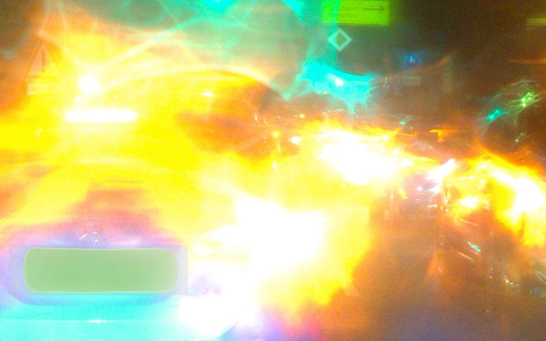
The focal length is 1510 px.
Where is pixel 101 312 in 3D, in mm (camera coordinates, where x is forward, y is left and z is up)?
(5595, 637, -525)

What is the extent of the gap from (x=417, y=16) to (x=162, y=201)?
44.7m

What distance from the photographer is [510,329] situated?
33.0ft

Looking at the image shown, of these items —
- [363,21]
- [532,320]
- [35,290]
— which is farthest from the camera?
[363,21]

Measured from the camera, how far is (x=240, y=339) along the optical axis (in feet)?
18.4

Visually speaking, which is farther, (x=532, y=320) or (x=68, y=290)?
(x=532, y=320)

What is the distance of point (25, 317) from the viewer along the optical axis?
18.4 feet

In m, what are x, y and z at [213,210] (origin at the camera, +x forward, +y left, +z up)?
(5.63, 0.22, -0.15)

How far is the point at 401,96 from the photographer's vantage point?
1966 inches

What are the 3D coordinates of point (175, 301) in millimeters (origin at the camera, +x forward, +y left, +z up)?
(5624, 364, -484)

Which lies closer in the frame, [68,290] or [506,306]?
[68,290]

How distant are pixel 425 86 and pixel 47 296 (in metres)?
40.9

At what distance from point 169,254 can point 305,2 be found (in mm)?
44546

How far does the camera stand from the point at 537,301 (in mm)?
9845

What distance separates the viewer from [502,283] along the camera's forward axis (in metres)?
10.7

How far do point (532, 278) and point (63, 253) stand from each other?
4.86 metres

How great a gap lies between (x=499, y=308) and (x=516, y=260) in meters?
0.40

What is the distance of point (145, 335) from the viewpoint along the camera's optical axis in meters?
5.62

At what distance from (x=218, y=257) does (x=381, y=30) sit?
1757 inches

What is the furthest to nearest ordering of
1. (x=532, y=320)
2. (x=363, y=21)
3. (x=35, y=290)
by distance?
(x=363, y=21) → (x=532, y=320) → (x=35, y=290)

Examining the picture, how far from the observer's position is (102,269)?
5.61 meters

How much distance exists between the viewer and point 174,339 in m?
5.61
